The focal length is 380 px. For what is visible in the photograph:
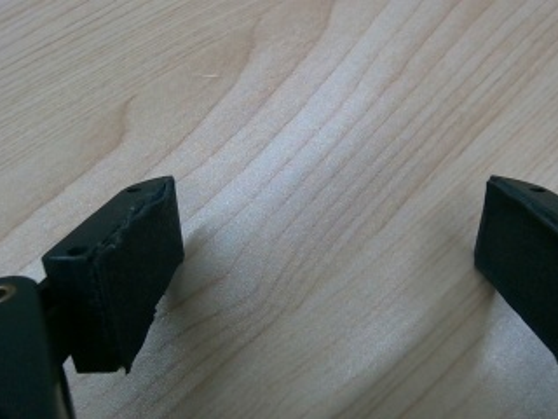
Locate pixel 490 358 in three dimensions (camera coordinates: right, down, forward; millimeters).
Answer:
(52, 37, 89)

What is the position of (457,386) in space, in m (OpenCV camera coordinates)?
(0.043, 0.043, 0.088)

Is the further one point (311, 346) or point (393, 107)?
point (393, 107)

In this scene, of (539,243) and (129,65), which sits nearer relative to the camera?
(539,243)

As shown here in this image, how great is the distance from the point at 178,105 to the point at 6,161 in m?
0.053

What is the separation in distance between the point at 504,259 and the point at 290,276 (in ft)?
0.167

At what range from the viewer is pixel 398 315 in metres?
0.095

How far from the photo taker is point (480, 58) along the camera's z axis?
0.126 metres

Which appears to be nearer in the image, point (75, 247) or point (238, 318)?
point (75, 247)

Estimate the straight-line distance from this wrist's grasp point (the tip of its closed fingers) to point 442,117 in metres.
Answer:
0.047

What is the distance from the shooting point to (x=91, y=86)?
0.128 metres

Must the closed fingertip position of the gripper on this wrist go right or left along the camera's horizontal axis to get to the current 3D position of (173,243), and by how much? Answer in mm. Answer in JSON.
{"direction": "left", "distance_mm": 42}

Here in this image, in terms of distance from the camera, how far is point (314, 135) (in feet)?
0.382

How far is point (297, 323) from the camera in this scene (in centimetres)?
9.6

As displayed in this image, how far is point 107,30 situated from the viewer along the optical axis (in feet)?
0.455

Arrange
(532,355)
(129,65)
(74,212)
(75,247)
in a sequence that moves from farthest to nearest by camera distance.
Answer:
1. (129,65)
2. (74,212)
3. (532,355)
4. (75,247)

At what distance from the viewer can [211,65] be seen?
0.130 meters

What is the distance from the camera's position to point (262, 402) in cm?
9.0

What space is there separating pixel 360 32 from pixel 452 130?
49 millimetres

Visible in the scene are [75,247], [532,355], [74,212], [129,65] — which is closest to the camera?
[75,247]

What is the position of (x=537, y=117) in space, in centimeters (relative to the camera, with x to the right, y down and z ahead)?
(8.3, -2.9, 11.5)

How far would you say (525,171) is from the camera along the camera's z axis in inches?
4.24

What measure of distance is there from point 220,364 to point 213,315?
0.47 inches

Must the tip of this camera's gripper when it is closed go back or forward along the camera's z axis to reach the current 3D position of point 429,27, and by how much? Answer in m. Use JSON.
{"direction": "forward", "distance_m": 0.022}

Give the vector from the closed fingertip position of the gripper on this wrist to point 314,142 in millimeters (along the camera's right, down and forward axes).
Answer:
(-6, -23, 5)

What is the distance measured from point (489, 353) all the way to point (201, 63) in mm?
122

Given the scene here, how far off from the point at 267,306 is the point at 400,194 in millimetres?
49
